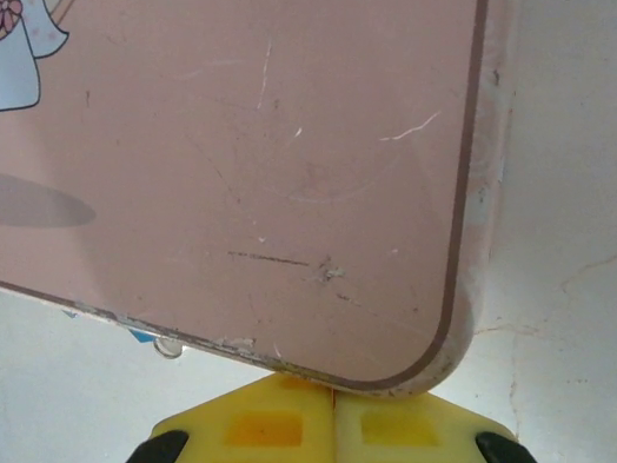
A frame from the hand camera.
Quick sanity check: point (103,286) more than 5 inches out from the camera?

No

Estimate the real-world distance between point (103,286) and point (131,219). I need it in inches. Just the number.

0.7

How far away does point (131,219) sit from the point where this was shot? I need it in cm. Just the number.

9.2

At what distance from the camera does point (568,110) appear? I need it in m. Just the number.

0.128

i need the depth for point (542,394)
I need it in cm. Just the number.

13.9

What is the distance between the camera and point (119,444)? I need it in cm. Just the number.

22.2

